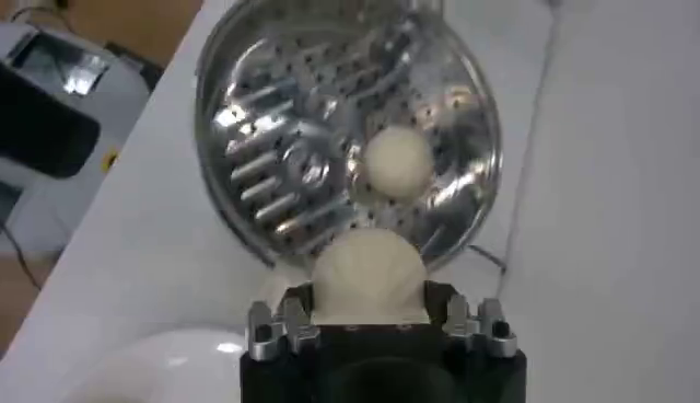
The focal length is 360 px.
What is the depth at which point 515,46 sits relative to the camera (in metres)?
0.684

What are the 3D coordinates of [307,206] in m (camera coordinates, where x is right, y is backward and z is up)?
(-0.046, -0.365, 0.000)

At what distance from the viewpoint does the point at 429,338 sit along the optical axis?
0.127 m

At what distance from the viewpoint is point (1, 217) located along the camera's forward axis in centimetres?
81.5

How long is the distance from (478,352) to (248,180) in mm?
278

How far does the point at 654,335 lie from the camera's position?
1.193 feet

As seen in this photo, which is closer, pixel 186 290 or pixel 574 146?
pixel 186 290

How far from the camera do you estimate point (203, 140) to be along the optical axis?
1.037 ft

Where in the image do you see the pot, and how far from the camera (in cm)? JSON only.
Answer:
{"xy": [348, 121], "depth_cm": 39.4}

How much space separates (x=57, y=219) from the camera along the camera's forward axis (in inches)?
32.60

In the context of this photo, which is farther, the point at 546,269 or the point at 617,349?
the point at 546,269

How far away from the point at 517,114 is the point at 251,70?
1.649 feet

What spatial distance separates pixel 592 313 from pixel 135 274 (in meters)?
0.564

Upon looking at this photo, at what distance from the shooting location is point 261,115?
0.364 metres

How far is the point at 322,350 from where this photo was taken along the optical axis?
0.122 meters

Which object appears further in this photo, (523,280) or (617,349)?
(523,280)

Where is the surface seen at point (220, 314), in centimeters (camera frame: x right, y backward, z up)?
(-16.9, -45.3, -13.7)

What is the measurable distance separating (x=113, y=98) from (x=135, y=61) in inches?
11.36
